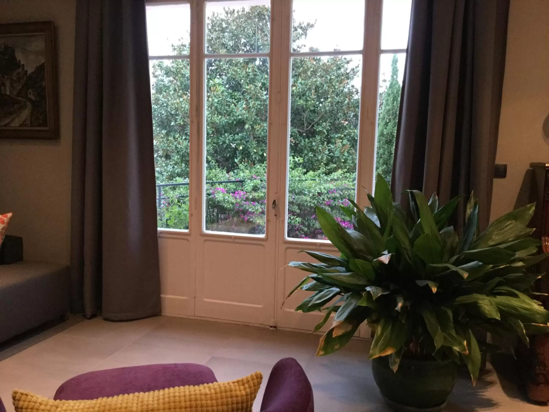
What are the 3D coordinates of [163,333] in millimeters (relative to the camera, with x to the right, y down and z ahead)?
(-796, 916, 3211)

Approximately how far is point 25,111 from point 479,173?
3.45m

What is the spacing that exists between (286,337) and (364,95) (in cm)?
178

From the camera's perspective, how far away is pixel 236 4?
325 cm

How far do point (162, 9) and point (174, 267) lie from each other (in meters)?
1.99

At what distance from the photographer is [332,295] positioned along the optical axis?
7.16 ft

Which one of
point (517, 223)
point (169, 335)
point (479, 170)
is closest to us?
point (517, 223)

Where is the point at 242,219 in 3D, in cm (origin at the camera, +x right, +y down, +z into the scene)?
(-25, 10, 341)

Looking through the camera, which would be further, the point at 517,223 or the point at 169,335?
the point at 169,335

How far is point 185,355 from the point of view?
2.88 meters

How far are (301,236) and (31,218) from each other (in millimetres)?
2316

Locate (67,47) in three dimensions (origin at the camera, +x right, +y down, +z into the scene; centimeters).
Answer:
(-165, -126, 356)

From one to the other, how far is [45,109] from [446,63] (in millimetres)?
3021

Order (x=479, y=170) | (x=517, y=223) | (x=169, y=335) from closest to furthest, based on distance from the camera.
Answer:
(x=517, y=223) < (x=479, y=170) < (x=169, y=335)

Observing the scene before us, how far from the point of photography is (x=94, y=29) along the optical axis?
3291mm

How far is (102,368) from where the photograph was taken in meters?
2.67

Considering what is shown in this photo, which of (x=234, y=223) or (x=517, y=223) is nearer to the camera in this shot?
(x=517, y=223)

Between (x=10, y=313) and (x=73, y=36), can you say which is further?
(x=73, y=36)

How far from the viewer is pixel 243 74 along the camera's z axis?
3.28 metres

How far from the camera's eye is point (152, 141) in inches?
133

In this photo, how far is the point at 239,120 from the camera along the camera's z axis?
3.32 m

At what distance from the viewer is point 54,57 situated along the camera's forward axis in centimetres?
354

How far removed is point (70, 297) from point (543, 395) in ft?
10.8
